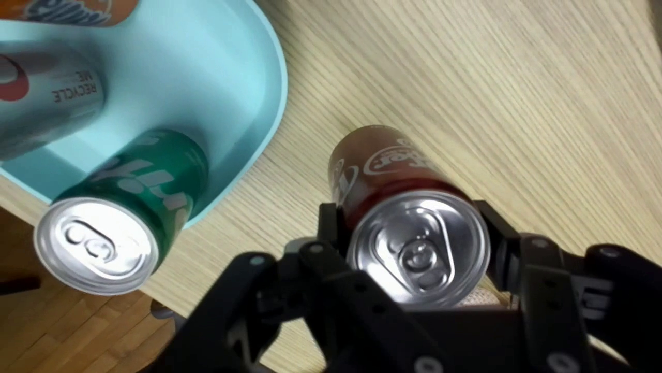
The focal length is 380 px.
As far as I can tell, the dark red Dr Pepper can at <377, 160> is 6.6 inches from the camera.
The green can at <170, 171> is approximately 2.1 inches in width.
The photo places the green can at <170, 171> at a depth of 8.8 inches.
